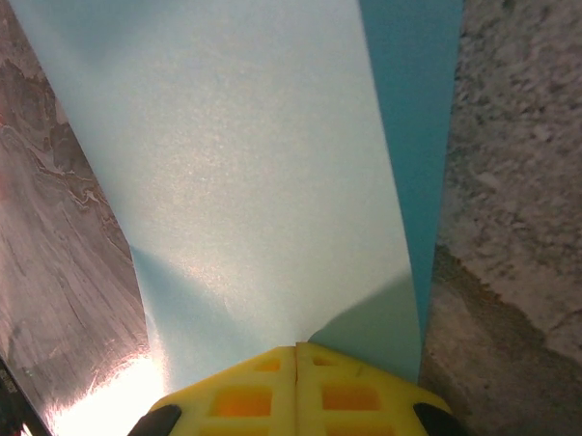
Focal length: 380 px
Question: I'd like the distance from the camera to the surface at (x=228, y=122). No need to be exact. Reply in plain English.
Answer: About 9 centimetres from the camera.

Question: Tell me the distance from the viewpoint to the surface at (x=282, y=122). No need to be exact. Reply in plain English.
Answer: Close to 8 centimetres.

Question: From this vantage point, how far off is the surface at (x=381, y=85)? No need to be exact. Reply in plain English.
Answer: Its depth is about 6 centimetres.

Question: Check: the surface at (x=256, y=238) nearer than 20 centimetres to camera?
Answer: yes

